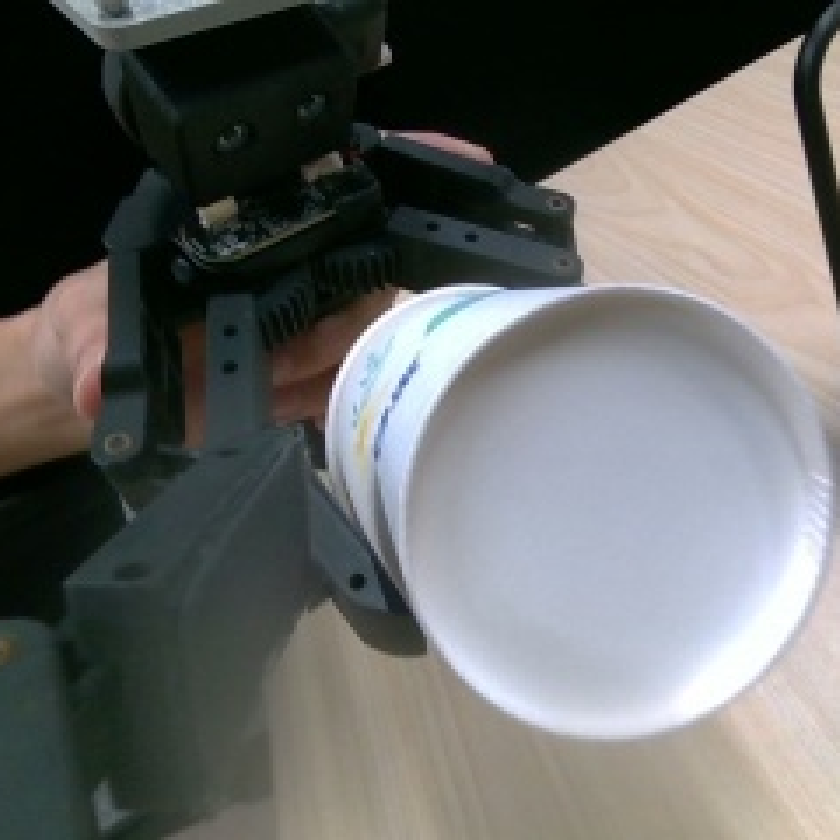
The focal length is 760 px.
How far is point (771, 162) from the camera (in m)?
0.39
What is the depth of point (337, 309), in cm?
19.4
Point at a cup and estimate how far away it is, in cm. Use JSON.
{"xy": [582, 463], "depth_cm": 8.8}
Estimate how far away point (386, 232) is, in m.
0.19
